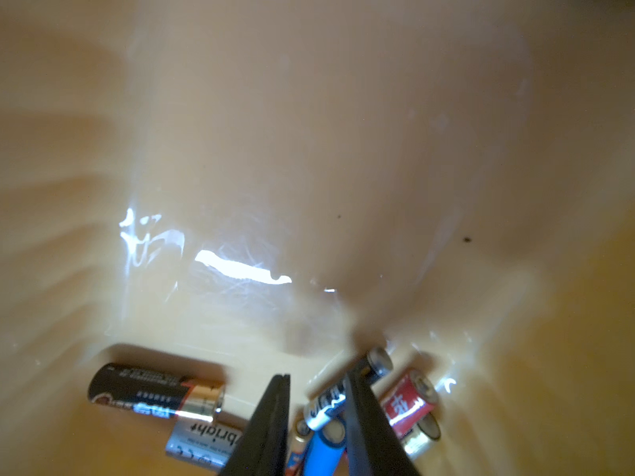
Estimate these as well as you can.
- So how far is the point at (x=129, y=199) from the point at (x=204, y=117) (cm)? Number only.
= 4
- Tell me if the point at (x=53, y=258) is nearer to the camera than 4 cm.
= Nope
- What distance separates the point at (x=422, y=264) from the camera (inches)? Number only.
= 4
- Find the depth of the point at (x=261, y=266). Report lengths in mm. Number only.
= 91
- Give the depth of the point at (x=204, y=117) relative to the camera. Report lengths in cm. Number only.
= 7
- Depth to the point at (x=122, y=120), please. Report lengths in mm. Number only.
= 73
